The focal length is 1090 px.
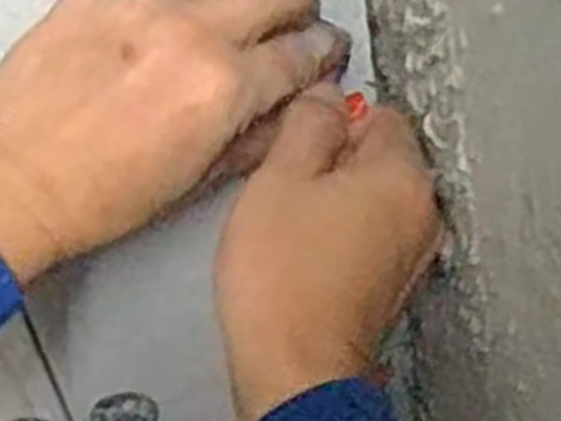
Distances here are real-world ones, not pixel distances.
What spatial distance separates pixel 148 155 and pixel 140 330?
188mm

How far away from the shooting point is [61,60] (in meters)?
0.390

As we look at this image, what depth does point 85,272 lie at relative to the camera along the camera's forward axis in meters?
0.533

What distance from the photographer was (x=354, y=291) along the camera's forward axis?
1.179ft

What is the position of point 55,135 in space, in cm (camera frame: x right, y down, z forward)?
(-7.5, -2.5, 38.5)

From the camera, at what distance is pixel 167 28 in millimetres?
385

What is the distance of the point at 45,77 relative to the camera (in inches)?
15.36

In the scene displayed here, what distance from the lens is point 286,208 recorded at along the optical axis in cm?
37.0

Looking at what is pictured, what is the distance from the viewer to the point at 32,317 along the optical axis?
0.537 meters

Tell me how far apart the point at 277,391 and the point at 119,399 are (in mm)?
246

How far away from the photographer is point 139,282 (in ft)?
1.772

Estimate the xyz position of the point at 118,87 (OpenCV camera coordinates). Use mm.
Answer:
(-54, -42, 384)

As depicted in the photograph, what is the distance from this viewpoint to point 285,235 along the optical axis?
365mm

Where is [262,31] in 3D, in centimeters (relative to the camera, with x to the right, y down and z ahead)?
(-0.6, -6.5, 40.4)

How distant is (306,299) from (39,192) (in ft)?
0.324
